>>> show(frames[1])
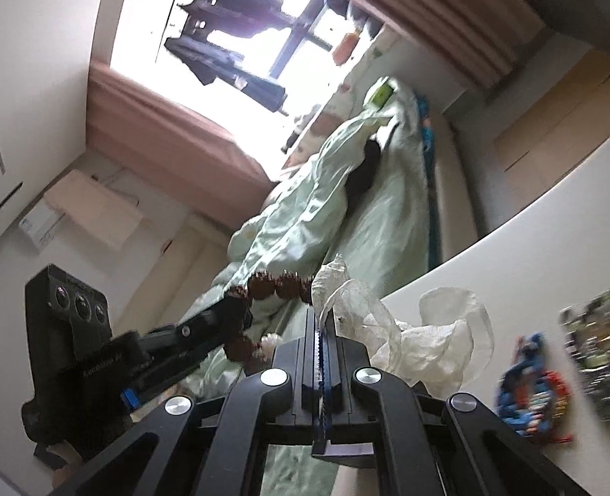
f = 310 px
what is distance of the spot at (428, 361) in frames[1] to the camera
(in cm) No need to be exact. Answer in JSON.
{"result_cm": 13}

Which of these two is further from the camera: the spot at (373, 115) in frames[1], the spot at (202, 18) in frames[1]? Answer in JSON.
{"result": "spot at (202, 18) in frames[1]"}

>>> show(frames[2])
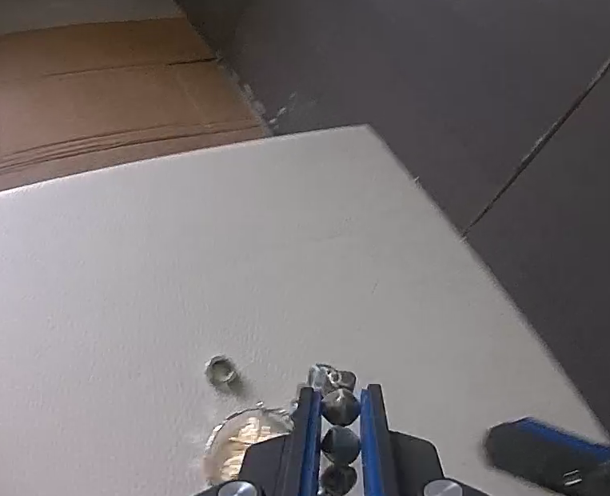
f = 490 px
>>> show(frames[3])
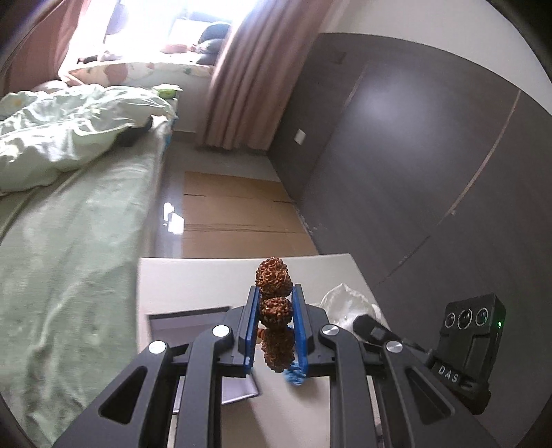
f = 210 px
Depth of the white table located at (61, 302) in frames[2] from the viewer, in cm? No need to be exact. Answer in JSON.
{"result_cm": 19}

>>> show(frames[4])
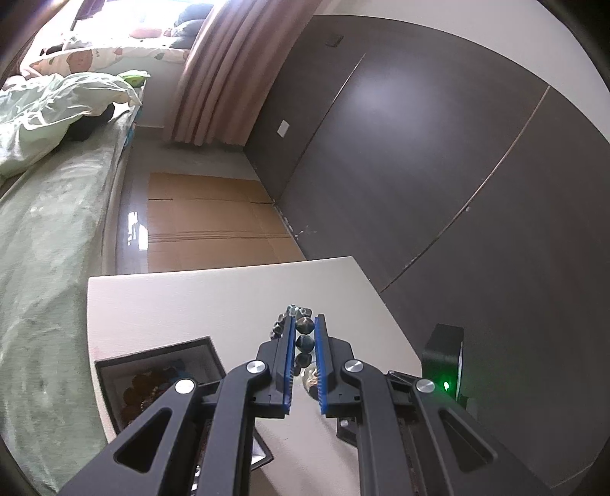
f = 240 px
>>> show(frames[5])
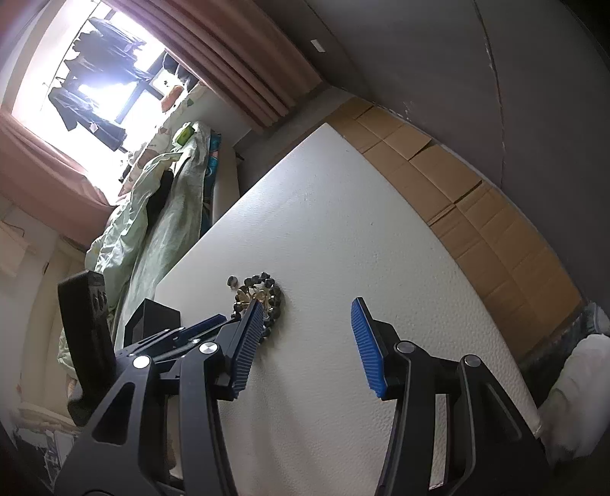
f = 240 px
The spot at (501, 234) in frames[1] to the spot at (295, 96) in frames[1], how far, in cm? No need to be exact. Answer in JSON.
{"result_cm": 269}

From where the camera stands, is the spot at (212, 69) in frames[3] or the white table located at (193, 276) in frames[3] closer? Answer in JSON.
{"result": "white table located at (193, 276) in frames[3]"}

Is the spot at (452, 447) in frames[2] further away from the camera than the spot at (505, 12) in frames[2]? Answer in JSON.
{"result": false}

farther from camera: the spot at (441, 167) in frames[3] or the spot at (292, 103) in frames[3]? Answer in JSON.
{"result": "spot at (292, 103) in frames[3]"}

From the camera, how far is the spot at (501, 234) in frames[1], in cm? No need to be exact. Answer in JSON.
{"result_cm": 27}

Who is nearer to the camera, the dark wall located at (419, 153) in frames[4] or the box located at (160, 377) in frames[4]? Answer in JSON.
{"result": "box"}

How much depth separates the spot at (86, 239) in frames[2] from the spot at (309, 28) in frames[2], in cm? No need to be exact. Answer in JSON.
{"result_cm": 67}

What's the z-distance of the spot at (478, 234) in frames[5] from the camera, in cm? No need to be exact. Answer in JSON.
{"result_cm": 49}

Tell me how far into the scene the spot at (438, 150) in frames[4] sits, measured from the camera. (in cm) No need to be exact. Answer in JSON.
{"result_cm": 58}

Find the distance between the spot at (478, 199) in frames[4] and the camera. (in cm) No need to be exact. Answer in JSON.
{"result_cm": 51}

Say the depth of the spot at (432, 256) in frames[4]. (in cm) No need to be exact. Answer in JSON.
{"result_cm": 64}

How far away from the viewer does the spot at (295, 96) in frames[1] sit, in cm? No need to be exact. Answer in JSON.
{"result_cm": 256}

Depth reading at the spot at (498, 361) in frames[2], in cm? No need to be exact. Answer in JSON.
{"result_cm": 26}

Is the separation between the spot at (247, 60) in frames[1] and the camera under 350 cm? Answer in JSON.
{"result": true}

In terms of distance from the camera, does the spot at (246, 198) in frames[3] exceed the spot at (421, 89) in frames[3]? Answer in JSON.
{"result": true}

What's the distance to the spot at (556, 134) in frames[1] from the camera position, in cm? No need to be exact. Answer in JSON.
{"result_cm": 72}

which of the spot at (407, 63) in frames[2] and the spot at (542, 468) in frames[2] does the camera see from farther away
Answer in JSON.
{"result": "spot at (407, 63) in frames[2]"}

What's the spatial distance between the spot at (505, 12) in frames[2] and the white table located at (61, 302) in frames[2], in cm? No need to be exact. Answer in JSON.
{"result_cm": 64}

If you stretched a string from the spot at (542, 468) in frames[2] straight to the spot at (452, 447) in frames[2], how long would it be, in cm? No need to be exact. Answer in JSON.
{"result_cm": 7}

